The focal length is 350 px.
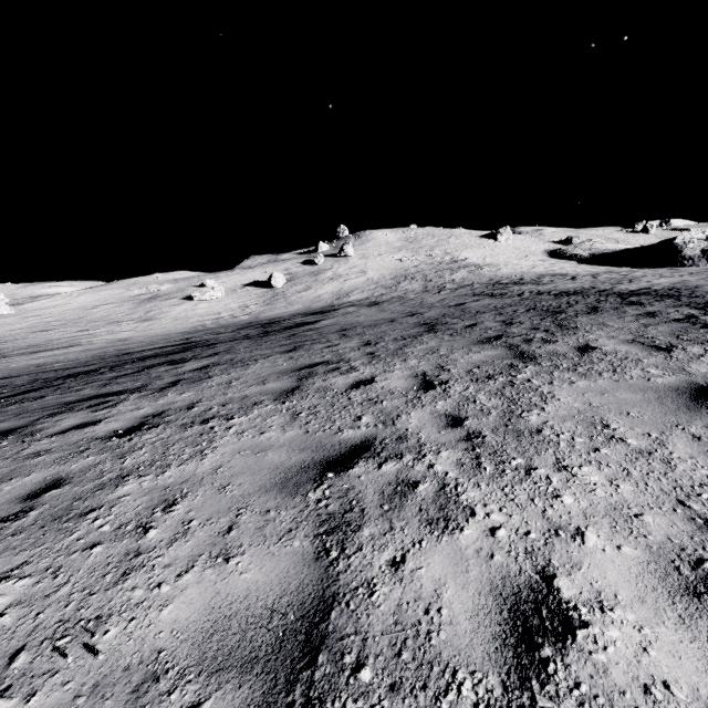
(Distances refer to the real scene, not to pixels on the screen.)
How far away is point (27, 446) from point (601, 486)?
6.29 metres

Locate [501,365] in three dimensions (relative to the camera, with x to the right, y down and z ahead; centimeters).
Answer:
(247, 19, 591)

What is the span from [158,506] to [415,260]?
58.7m

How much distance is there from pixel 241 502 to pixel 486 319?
33.6ft

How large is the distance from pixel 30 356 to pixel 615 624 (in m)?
28.2

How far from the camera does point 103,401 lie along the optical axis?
6.32 metres

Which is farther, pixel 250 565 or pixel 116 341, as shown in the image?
pixel 116 341

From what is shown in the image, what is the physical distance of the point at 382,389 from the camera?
5.29 metres

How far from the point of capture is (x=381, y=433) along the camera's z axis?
3855mm

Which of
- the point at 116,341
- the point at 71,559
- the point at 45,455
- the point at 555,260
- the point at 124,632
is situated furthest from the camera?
the point at 555,260

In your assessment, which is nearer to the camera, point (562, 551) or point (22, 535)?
point (562, 551)

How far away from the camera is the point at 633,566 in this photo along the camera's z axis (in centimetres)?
203

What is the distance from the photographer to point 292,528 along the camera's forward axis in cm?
253

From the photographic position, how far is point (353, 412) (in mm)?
4527

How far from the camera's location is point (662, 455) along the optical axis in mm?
3029

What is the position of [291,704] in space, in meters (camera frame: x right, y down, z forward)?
(-0.27, 1.49, 1.51)

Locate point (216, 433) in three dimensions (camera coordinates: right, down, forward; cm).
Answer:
(-166, 95, 426)

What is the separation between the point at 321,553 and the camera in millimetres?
2283

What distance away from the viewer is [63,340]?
29250 millimetres

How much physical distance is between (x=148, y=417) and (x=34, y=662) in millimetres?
3668

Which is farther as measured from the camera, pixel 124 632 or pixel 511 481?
pixel 511 481

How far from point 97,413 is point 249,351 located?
17.2 feet

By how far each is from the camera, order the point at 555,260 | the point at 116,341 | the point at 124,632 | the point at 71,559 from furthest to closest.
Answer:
the point at 555,260
the point at 116,341
the point at 71,559
the point at 124,632
